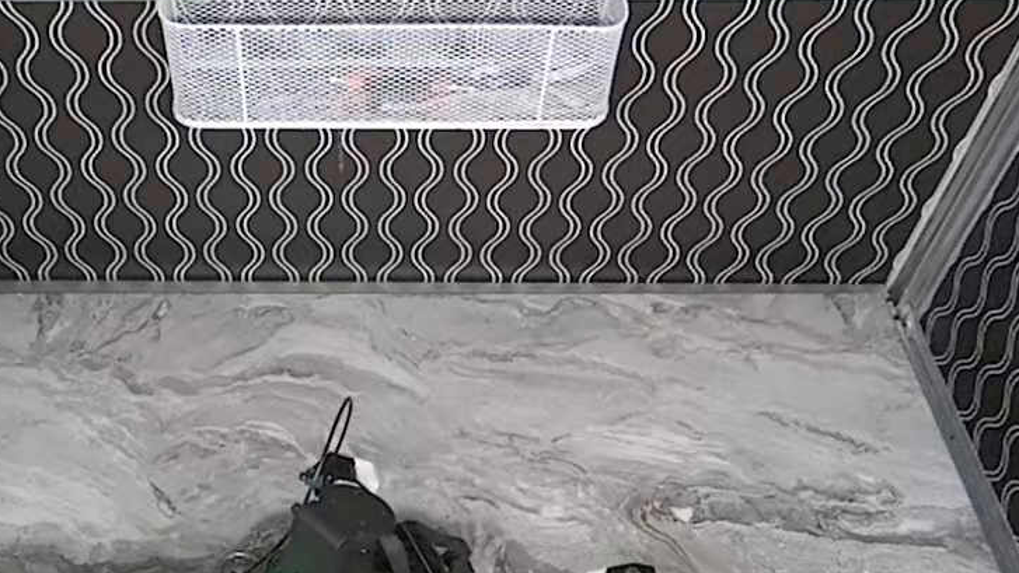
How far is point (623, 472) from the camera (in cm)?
107.1
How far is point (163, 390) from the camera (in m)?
1.140
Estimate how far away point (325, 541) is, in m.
0.692
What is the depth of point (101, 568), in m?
0.998
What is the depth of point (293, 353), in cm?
117.3
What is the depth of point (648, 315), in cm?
120.7
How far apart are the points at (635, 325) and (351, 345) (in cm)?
32.7
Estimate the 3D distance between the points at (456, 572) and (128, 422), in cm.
43.2
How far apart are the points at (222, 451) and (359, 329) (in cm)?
22.1
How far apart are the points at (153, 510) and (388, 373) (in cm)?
29.7
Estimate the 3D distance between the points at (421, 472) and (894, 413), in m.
0.516
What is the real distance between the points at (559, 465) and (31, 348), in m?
0.597
